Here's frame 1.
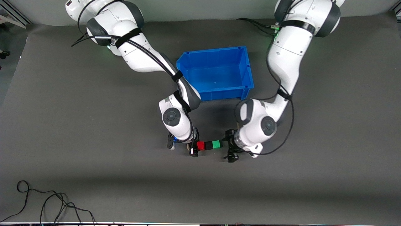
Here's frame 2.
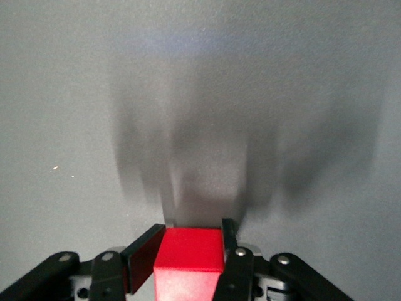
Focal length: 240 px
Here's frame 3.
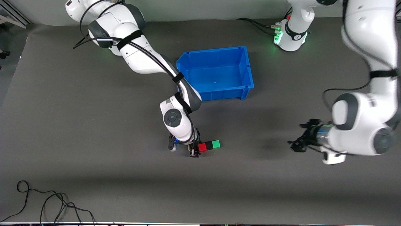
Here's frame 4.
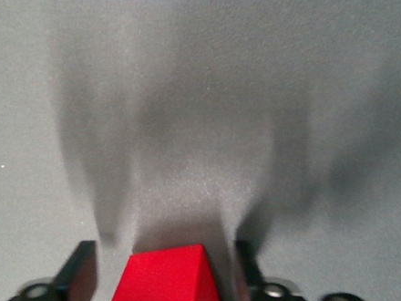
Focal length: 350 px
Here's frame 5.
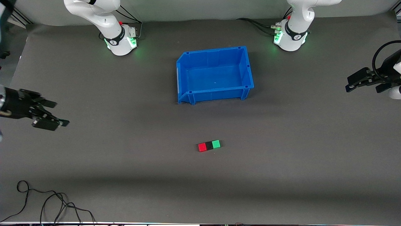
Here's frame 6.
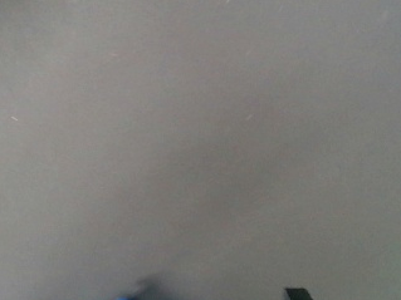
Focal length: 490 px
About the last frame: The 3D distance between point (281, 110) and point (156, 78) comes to 15.6 cm.
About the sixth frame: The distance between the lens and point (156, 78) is 58.0 cm.
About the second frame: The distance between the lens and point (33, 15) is 12.8 cm.
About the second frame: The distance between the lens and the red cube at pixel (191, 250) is 13.1 cm.
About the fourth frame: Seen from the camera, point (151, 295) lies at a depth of 13.1 cm.
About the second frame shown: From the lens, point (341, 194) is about 13.8 cm away.
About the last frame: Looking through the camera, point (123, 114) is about 59.9 cm away.
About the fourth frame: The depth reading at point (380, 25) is 11.9 cm.
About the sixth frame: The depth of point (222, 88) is 58.6 cm.
